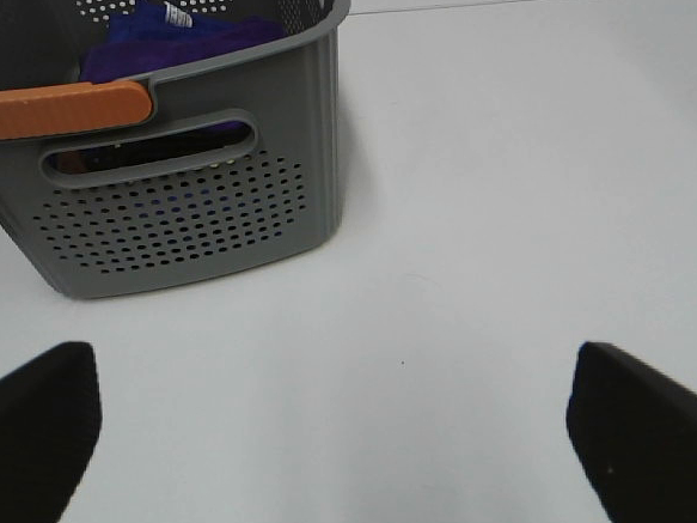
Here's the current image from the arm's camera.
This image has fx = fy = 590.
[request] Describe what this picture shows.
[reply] A grey perforated basket with an orange handle holds blue and purple fabric on a white surface, with two dark gripper fingers at the lower edges of the view.
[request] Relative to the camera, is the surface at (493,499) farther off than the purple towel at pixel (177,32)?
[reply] no
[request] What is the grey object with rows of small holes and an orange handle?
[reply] A plastic basket
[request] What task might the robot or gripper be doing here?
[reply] Possibly handling cloth in a basket
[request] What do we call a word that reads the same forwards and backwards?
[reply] It is called a palindrome.
